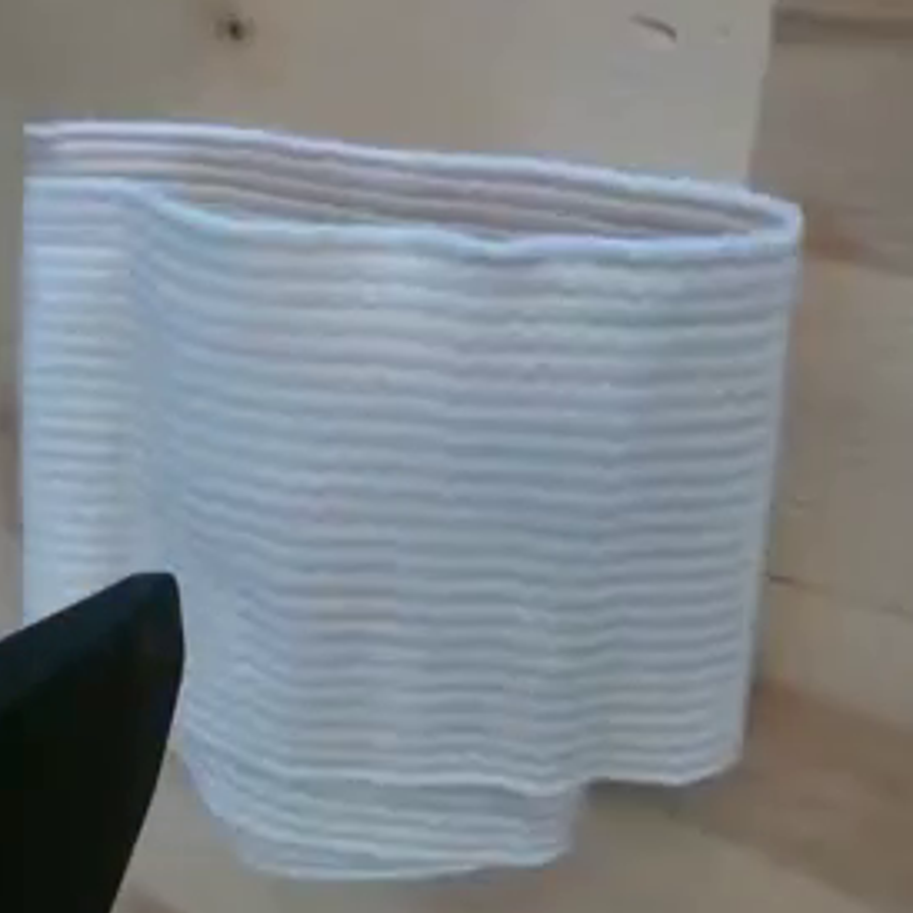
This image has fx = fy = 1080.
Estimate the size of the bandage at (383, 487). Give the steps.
True size: about 10.4 cm
Endpoints: (343, 879), (419, 150)
Apparent size = sqrt((419 - 343)^2 + (879 - 150)^2) = 733 px
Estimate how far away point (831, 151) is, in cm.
13.0
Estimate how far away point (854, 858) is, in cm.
14.9
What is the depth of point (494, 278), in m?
0.12
